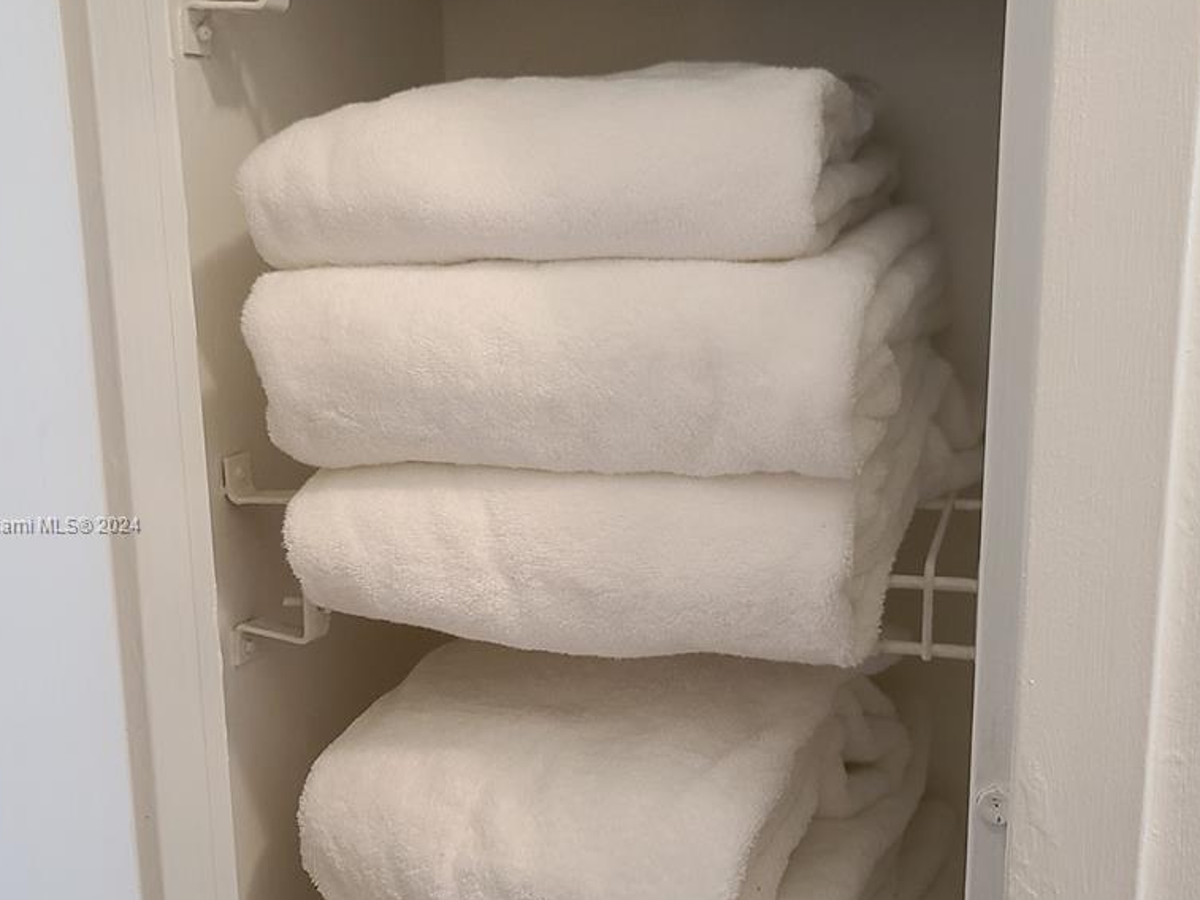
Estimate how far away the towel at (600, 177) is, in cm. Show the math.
Endpoints: (241, 177), (886, 164)
Real size ≈ 36.0 cm
Apparent size = √((886 − 241)² + (177 − 164)²) = 645 px
Focal length ≈ 1370 px
Distance from the camera = focal length × real size / apparent size = 1370 × 36.0 / 645 = 76.5 cm
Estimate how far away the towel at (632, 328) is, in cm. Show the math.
Endpoints: (263, 400), (928, 332)
Real size ≈ 38.4 cm
Apparent size = √((928 − 263)² + (400 − 332)²) = 668 px
Distance from the camera = focal length × real size / apparent size = 1370 × 38.4 / 668 = 78.8 cm
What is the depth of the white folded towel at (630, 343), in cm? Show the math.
Endpoints: (263, 396), (928, 330)
Real size ≈ 38.3 cm
Apparent size = √((928 − 263)² + (396 − 330)²) = 668 px
Distance from the camera = focal length × real size / apparent size = 1370 × 38.3 / 668 = 78.5 cm
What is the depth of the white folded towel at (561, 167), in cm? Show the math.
Endpoints: (238, 179), (884, 167)
Real size ≈ 36.0 cm
Apparent size = √((884 − 238)² + (179 − 167)²) = 646 px
Distance from the camera = focal length × real size / apparent size = 1370 × 36.0 / 646 = 76.3 cm
